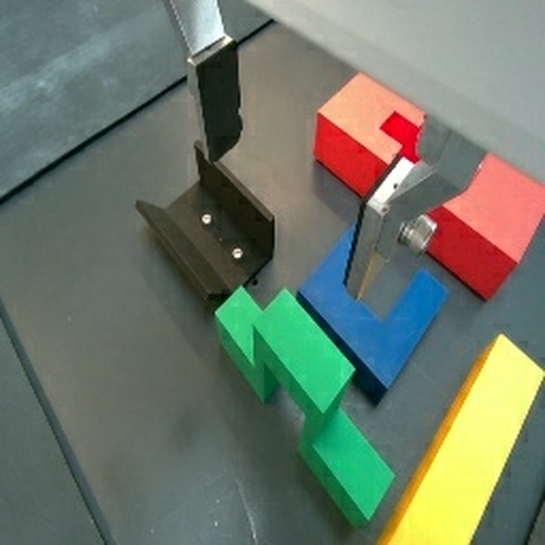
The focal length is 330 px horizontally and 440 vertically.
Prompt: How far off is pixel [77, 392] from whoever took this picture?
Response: About 29.3 cm

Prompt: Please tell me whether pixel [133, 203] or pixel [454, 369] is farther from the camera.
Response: Pixel [133, 203]

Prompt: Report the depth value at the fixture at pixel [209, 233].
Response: About 36.4 cm

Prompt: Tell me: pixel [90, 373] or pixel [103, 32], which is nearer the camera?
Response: Pixel [90, 373]

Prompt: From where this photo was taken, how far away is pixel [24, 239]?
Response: About 36.7 cm

